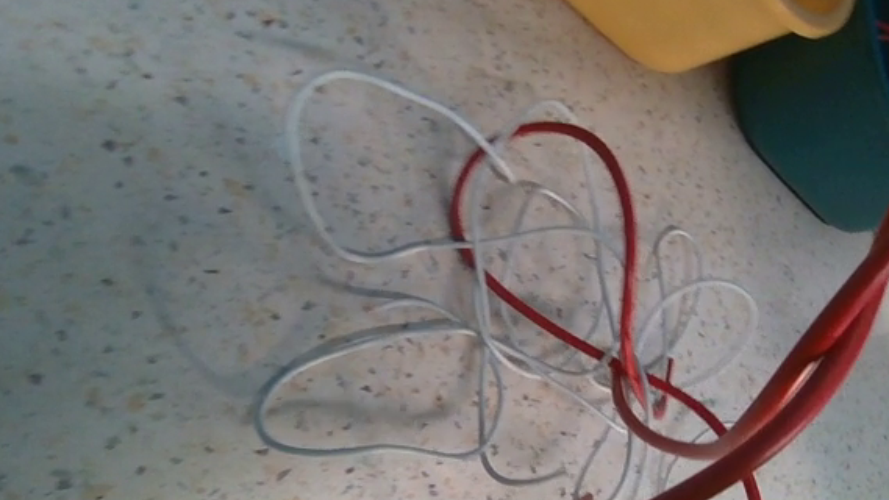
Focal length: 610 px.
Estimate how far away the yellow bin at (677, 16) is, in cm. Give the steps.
Physical size ≈ 9.0 cm
Edge pixels: (585, 16), (847, 16)
Apparent size = 847 - 585 = 262 px
Depth = focal length * physical size / apparent size = 610 * 9.0 / 262 = 21.0 cm
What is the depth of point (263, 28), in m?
0.153
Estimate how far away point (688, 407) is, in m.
0.237
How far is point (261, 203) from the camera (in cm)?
14.9
